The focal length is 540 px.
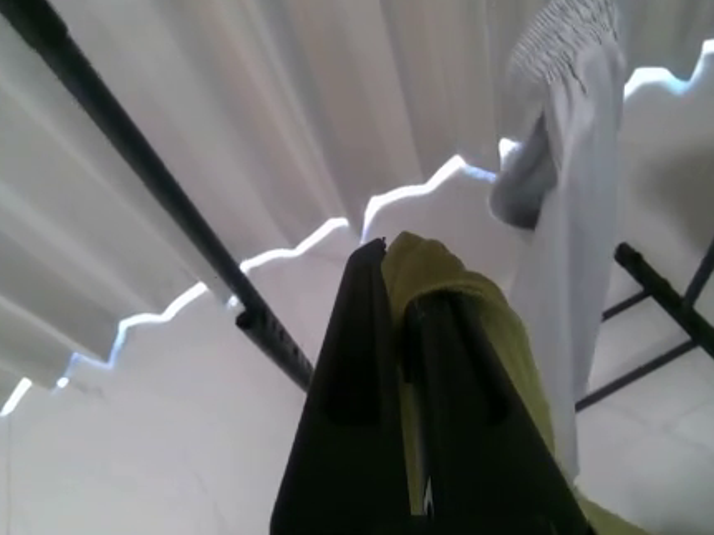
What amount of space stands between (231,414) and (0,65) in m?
0.891

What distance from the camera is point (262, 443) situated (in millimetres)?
1285

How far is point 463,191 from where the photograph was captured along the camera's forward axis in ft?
5.077

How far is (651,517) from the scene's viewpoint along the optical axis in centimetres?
101.1

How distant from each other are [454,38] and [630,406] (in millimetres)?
890

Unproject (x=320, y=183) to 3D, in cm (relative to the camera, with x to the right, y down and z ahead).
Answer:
(-9.4, -22.1, 141.9)

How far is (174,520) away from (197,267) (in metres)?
0.625

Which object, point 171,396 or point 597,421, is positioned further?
point 171,396

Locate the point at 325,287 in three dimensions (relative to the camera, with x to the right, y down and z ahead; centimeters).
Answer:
(-8.4, 5.5, 147.5)

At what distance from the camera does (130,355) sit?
1521mm

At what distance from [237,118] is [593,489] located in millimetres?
1059

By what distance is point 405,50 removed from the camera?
1.216 meters

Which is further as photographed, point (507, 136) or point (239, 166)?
point (507, 136)

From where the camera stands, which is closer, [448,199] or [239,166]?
[239,166]

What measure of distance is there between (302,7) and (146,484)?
3.753 feet

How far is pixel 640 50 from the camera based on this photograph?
1507mm

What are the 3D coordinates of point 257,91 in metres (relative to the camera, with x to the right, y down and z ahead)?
(-0.210, -0.374, 1.147)

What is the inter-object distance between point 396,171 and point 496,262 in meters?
0.373

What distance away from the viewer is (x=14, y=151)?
40.32 inches

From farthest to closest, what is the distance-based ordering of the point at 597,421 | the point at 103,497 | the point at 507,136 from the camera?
1. the point at 507,136
2. the point at 103,497
3. the point at 597,421

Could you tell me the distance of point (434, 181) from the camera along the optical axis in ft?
5.177

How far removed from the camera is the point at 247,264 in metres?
1.544

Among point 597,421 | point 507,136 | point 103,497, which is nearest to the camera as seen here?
point 597,421
